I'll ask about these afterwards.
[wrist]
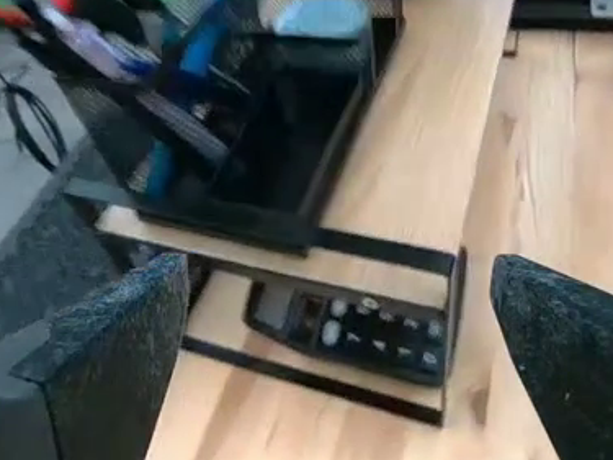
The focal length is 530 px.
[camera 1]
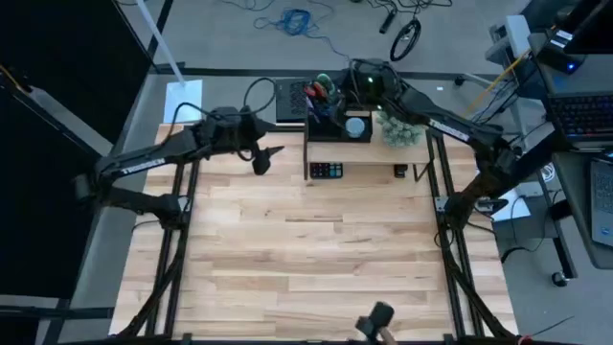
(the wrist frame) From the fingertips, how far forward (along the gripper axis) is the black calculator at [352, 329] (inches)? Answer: For the fingertips to be even with the black calculator at [352, 329], the arm must advance 8.3 inches.
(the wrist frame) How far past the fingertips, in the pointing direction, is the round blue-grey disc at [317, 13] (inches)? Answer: The forward distance from the fingertips along the tool axis to the round blue-grey disc at [317, 13] is 10.1 inches.
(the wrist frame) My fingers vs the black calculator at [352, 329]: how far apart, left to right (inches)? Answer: Taken left-right from the claw, the black calculator at [352, 329] is located 1.1 inches to the right.
